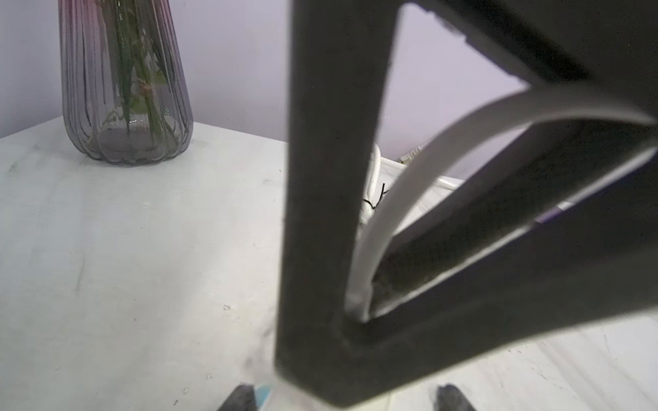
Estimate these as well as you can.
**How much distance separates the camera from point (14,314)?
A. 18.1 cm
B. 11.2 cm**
A

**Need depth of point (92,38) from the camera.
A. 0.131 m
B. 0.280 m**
B

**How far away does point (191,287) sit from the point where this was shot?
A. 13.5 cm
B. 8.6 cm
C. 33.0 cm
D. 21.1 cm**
D

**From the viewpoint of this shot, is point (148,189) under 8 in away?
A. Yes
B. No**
B

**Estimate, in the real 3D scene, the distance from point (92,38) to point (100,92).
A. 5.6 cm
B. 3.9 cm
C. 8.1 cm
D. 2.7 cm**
B

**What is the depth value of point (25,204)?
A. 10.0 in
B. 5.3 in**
A

